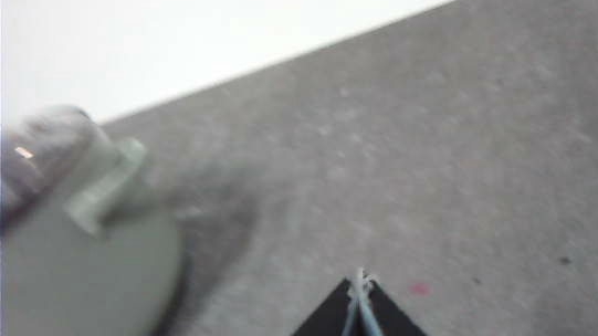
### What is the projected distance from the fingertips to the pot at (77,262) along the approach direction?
6.1 inches.

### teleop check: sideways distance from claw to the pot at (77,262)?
Left 6.8 inches.

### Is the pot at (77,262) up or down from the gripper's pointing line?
Down.

